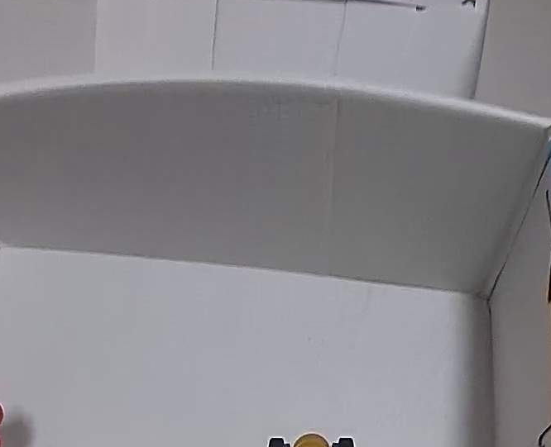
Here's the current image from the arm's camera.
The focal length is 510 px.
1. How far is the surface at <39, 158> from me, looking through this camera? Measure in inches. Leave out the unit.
10.1
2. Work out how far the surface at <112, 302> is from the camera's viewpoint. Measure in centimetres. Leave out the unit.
28.5
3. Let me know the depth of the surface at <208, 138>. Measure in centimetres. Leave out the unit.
23.4
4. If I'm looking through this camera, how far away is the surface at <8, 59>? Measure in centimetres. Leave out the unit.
32.5
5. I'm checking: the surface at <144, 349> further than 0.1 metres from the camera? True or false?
true
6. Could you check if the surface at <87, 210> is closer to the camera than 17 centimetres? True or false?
false
